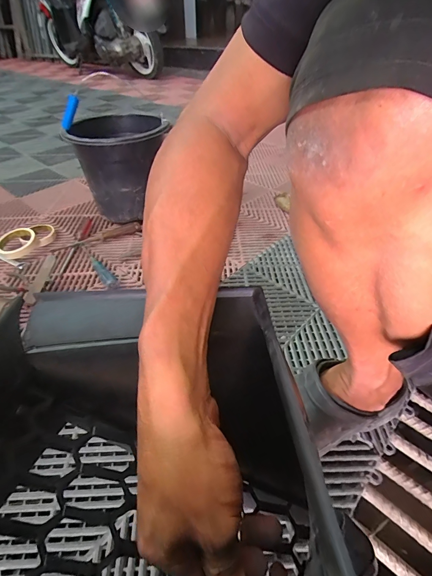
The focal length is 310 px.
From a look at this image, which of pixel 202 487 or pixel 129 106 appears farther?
pixel 129 106

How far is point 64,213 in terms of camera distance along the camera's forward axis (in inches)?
38.56

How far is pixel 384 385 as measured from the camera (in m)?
0.377

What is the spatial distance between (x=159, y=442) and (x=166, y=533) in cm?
5.0

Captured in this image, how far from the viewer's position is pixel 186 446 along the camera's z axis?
6.94 inches

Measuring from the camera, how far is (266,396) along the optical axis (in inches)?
11.80

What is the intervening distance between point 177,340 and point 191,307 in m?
0.027

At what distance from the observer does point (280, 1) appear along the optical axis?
0.191m

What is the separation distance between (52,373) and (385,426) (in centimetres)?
44.4

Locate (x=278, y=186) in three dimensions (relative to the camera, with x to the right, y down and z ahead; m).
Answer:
(0.218, -0.353, 1.090)

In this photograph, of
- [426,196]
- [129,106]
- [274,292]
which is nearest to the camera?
[426,196]

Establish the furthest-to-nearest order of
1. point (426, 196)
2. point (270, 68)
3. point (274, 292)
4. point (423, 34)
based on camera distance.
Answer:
point (274, 292), point (270, 68), point (426, 196), point (423, 34)

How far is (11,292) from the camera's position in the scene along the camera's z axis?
2.286 ft

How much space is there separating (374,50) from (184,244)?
14.7cm

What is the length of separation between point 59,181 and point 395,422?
1.297 metres

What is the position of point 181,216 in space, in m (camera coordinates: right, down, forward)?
(-0.025, -0.053, 0.232)

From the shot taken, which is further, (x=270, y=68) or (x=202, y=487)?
(x=270, y=68)

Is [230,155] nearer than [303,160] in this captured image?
No

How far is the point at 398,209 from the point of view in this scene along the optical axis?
0.156 meters

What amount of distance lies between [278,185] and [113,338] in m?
0.967

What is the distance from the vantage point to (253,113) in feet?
0.786

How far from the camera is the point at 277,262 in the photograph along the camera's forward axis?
2.481 feet

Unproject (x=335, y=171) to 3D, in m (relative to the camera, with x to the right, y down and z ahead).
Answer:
(0.058, -0.056, 0.153)
